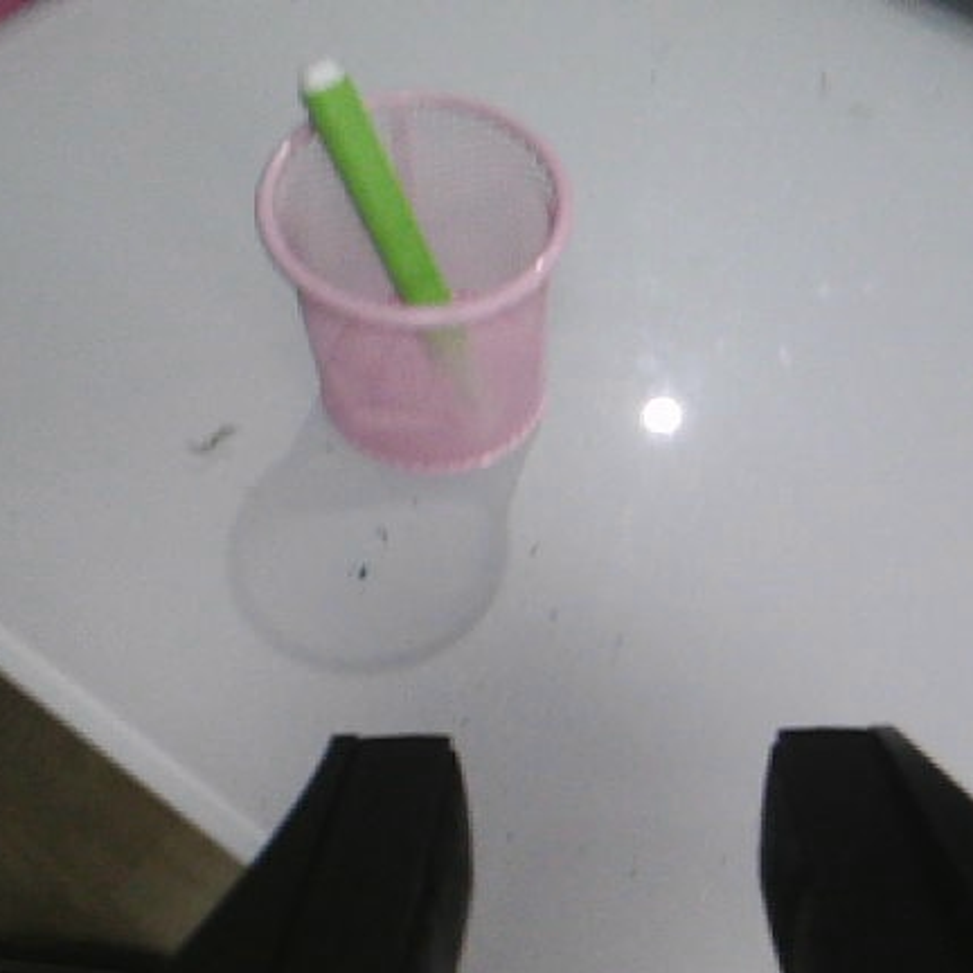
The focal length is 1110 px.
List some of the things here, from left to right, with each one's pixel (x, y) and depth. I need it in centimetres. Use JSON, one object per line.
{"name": "green marker", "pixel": [334, 104], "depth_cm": 31.5}
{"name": "pink mesh cup", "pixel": [460, 384], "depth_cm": 34.0}

